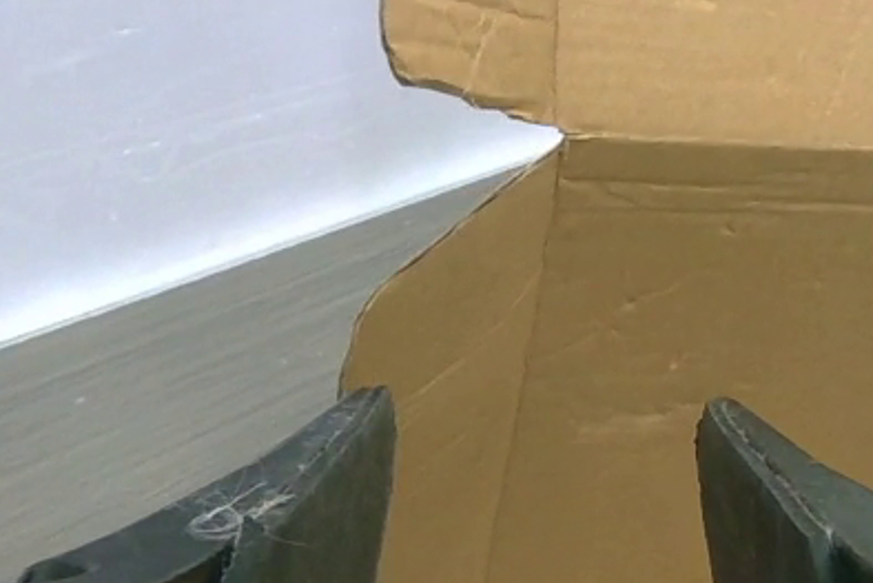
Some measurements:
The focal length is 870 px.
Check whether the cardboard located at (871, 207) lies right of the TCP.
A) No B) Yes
B) Yes
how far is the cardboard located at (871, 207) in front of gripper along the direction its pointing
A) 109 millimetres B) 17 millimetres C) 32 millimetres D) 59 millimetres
D) 59 millimetres
